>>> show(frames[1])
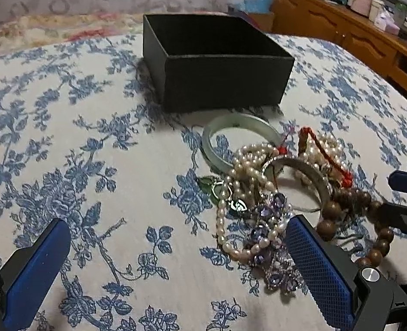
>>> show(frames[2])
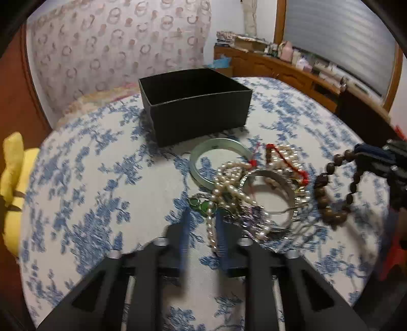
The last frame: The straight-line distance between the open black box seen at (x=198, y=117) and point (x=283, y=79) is 145.0 centimeters.
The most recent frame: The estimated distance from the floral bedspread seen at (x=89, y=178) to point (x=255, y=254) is 18.5 centimeters.
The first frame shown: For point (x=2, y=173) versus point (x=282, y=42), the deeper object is point (x=282, y=42).
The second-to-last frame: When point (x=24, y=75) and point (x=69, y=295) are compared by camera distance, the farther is point (x=24, y=75).
